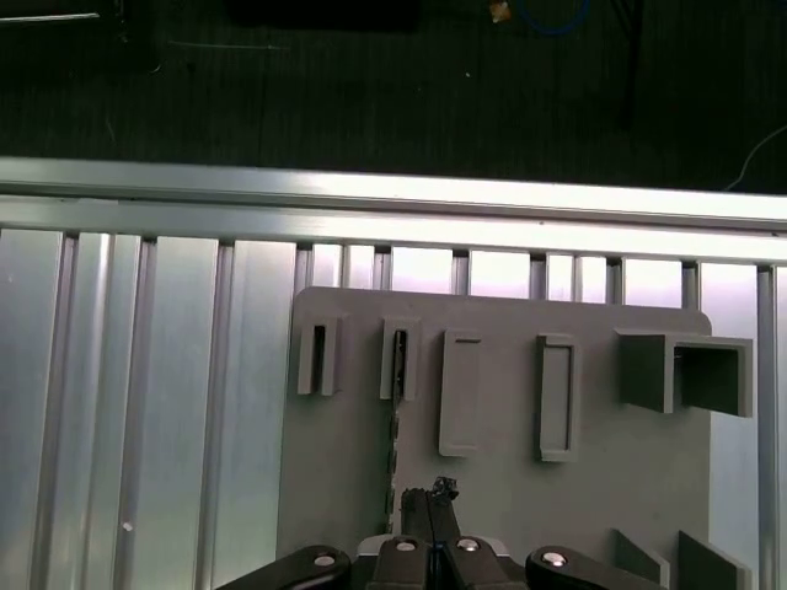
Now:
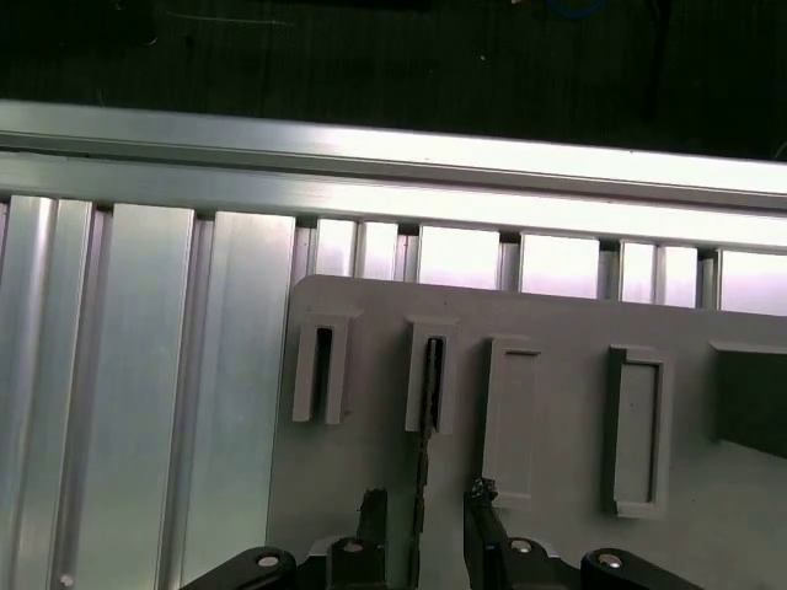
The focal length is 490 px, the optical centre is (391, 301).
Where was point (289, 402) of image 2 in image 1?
[295, 383]
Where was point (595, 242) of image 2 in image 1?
[527, 255]
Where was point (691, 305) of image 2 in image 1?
[602, 301]
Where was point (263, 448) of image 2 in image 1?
[276, 419]
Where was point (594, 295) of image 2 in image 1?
[526, 295]
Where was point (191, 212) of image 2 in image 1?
[215, 241]
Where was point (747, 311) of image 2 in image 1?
[642, 304]
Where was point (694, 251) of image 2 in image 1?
[603, 259]
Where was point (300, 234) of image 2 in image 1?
[300, 255]
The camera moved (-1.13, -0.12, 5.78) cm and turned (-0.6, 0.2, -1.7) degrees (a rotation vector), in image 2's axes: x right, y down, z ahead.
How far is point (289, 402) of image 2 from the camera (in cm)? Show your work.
Match in image 1: (295, 383)
Lens distortion: small
Corrected for the turn = (295, 383) rotated by (0.6, -0.2, 1.7) degrees = (291, 375)
Shift in y = 375 - 402 = -27 px
Pixels from centre = 375 - 301 = 74 px
Depth = (focal length * move down - pixels from centre * move ahead) / shift = (490 * (-0.12) - 74 * 5.78) / (-27) = (-58.8 - 427.72) / (-27) = -486.52 / (-27) = 18.0 cm
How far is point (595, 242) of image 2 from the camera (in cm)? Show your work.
Match in image 1: (527, 255)
Lens distortion: small
Corrected for the turn = (527, 255) rotated by (0.6, -0.2, 1.7) degrees = (527, 254)
Shift in x = 527 - 595 = -68 px
Pixels from centre = 527 - 391 = 136 px
Depth = (focal length * move right - pixels from centre * move ahead) / shift = (490 * (-1.13) - 136 * 5.78) / (-68) = (-553.7 - 786.08) / (-68) = -1339.78 / (-68) = 19.7 cm
